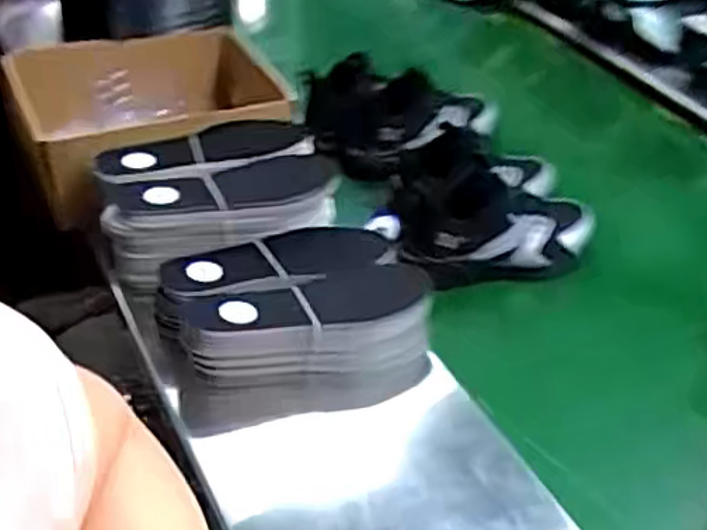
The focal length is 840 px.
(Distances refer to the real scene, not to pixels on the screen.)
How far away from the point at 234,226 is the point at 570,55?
76.4cm

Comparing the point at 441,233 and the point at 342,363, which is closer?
the point at 342,363

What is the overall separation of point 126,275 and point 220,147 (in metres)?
0.16

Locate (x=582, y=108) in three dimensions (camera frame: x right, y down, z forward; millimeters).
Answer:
(344, -224, 1344)

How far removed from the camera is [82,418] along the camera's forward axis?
24.3cm

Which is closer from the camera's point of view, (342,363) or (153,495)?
(153,495)

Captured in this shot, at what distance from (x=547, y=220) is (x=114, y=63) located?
0.49m

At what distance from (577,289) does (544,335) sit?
73mm

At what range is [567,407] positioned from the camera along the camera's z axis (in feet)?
2.53

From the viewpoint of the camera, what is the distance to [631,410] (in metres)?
0.78

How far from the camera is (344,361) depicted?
2.290ft

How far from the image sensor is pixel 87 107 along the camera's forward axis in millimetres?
918

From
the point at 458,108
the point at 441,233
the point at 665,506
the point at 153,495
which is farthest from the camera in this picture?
the point at 458,108

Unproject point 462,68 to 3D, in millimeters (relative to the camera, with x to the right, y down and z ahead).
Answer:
(178, -313, 1482)

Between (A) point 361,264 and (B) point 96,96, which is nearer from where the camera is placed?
(A) point 361,264

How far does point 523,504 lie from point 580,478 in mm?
128

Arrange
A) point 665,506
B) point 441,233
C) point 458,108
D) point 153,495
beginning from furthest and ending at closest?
point 458,108 > point 441,233 > point 665,506 > point 153,495

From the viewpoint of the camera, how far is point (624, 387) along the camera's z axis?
79.5cm

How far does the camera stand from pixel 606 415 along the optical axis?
77.0cm

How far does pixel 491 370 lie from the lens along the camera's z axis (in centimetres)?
79.2

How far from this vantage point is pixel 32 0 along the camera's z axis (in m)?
1.34

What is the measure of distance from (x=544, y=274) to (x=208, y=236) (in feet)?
1.14

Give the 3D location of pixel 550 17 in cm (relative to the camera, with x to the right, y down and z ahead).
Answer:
(29.4, -35.8, 136.2)
